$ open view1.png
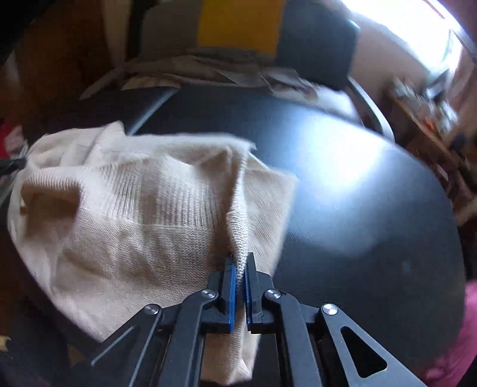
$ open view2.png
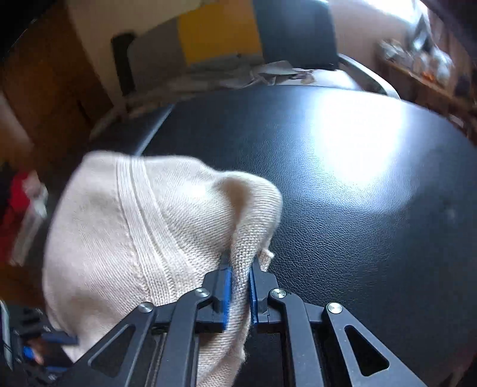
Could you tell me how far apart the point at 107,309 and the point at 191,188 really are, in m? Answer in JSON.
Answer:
{"value_m": 0.131}
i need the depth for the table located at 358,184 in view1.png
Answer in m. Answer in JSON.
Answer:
{"value_m": 0.203}
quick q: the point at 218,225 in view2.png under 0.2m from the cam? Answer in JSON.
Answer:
{"value": true}
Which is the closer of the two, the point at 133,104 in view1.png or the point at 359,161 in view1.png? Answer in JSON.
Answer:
{"value": "point at 359,161 in view1.png"}
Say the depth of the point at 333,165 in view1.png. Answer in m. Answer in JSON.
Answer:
{"value_m": 0.217}
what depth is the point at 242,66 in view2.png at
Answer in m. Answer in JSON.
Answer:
{"value_m": 0.615}
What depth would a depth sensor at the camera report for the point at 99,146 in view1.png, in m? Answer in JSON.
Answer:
{"value_m": 0.184}
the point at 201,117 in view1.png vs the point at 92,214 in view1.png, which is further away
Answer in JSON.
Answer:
{"value": "point at 201,117 in view1.png"}
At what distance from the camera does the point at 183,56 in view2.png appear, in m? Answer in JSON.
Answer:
{"value_m": 0.710}
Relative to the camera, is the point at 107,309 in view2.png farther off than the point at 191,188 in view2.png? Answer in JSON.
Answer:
{"value": false}
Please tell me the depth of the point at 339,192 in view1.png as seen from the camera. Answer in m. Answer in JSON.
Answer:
{"value_m": 0.197}
